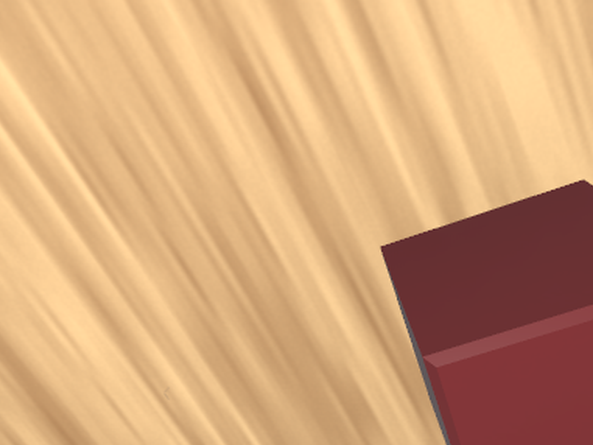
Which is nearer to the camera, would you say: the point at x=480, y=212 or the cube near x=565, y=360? the cube near x=565, y=360
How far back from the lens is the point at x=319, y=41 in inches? 3.5in
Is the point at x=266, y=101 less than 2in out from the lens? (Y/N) N
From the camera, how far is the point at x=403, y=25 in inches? 3.5in
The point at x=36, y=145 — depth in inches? 3.6in
